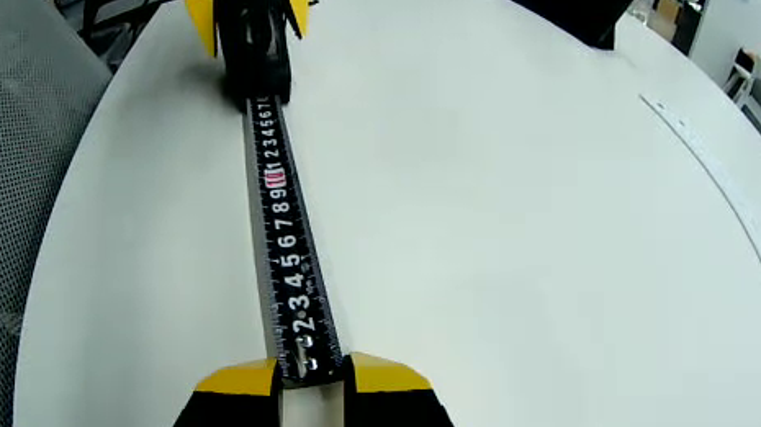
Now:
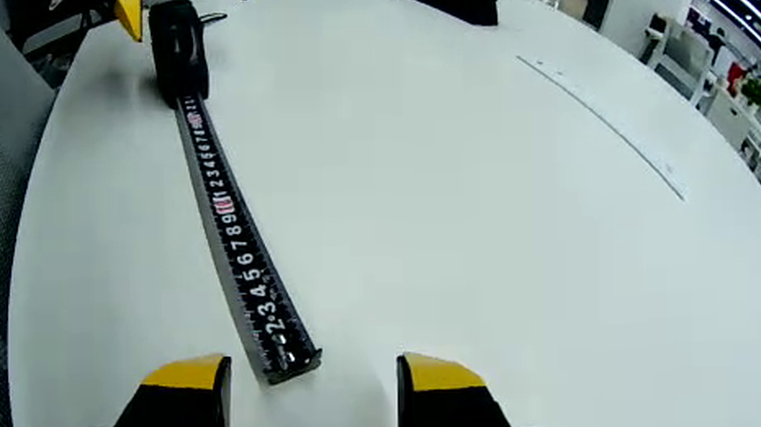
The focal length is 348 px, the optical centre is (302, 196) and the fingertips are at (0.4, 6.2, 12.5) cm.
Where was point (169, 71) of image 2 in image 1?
[240, 60]
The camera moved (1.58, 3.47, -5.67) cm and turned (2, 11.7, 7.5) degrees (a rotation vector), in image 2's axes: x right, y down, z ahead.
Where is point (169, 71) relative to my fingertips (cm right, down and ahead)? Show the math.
Match in image 1: (240, 60)
Lens distortion: too large to triangulate
Depth by eye: about 26.8 cm
Right of the camera: about -11.4 cm
Down from the camera: about -10.7 cm
Offset = (right, down, depth) - fingertips = (-11.4, -10.7, 26.8) - (0.4, 6.2, 12.5) = (-11.8, -16.9, 14.3) cm
Between the fingers? no
